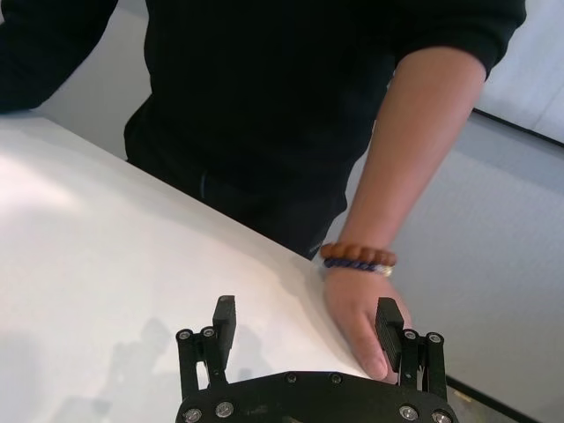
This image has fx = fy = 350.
farther from camera (pixel 426,176 vs pixel 432,219) = pixel 432,219
camera-to-pixel 126,107 distance (meters) = 1.478
pixel 137,313-pixel 222,102 closer to camera = pixel 137,313
pixel 468,400 or pixel 450,208 nearer camera = pixel 450,208
pixel 468,400 ↔ pixel 222,102 distance (meters) = 1.569
3D dist pixel 126,107 to pixel 137,313 (meters) = 1.438
